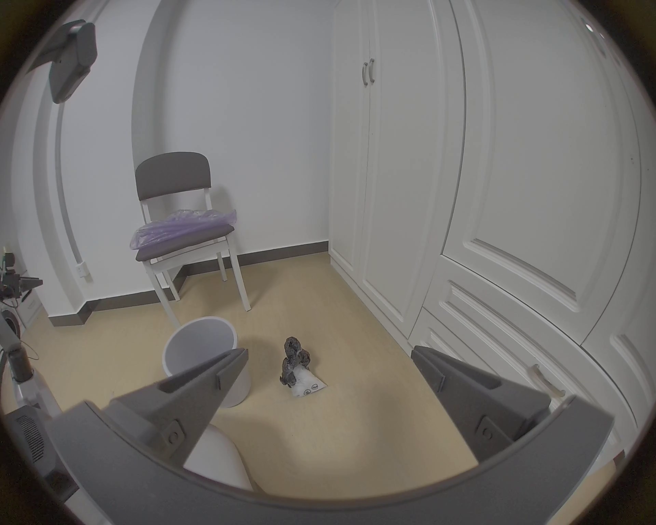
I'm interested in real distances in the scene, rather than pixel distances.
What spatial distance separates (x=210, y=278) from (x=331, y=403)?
3.548 ft

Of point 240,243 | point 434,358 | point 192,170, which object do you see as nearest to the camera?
point 434,358

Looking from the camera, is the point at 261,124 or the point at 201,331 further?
the point at 261,124

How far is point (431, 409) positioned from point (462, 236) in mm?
558

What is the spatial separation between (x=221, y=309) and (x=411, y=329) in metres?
0.903

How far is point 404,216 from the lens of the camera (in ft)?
1.757

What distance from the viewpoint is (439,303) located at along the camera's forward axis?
0.449 metres

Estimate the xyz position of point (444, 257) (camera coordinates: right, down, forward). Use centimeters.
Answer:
(30.9, -1.3, 41.8)

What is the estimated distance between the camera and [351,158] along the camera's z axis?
0.744 m

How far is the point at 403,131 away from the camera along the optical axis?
0.443 m

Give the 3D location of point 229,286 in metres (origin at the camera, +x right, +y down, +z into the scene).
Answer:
(-0.617, 0.148, 1.015)

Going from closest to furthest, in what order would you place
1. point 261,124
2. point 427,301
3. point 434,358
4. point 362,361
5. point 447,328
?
point 434,358 → point 447,328 → point 427,301 → point 362,361 → point 261,124

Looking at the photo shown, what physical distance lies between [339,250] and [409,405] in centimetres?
84.2

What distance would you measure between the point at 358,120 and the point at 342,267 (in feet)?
2.532

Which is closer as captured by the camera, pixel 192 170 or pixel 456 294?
pixel 456 294

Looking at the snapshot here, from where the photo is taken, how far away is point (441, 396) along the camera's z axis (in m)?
0.062

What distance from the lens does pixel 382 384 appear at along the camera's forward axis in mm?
535

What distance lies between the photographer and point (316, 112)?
0.960 metres

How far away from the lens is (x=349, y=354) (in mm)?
653

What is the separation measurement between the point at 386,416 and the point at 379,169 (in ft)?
2.761

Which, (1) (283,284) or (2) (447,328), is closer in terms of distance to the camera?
(2) (447,328)

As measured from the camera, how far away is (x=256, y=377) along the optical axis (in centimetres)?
54.4

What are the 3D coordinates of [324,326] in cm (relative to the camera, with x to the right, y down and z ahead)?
(-1.6, 29.2, 78.1)
